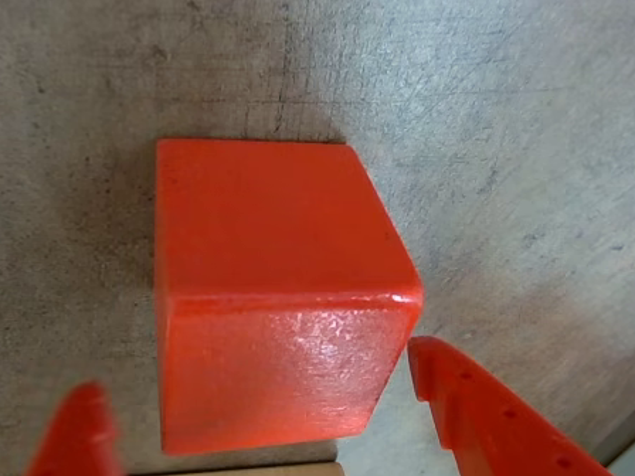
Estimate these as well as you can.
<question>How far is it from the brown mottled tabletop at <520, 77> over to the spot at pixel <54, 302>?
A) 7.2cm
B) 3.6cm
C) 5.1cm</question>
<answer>A</answer>
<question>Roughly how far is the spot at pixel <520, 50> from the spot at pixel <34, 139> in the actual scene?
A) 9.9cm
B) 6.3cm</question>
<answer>B</answer>
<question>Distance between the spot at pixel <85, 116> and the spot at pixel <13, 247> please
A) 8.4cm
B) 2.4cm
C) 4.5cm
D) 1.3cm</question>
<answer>B</answer>
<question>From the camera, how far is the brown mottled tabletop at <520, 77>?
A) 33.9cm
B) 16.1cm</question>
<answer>B</answer>
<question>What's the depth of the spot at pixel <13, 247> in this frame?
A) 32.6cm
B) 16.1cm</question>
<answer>B</answer>
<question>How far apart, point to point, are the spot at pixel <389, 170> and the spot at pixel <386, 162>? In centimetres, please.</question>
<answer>0.2cm</answer>
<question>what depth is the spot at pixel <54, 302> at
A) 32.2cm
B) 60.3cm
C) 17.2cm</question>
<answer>C</answer>
